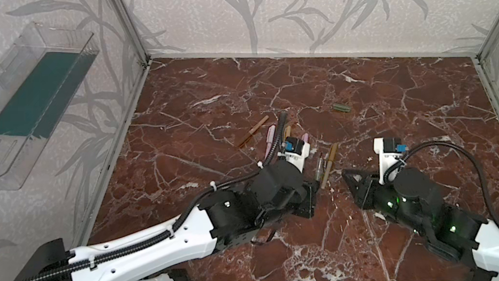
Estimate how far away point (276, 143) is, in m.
0.58
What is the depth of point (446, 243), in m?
0.58
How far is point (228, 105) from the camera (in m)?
1.11
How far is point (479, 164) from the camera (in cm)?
98.0
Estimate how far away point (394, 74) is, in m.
1.19
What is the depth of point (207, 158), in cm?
99.6
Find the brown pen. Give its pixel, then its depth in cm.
(263, 120), 107.1 cm
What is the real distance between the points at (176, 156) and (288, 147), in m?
0.46
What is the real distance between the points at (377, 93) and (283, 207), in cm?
63.1
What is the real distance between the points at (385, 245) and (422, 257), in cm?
8.5
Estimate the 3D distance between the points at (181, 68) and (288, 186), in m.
0.78
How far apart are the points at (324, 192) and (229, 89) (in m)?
0.45
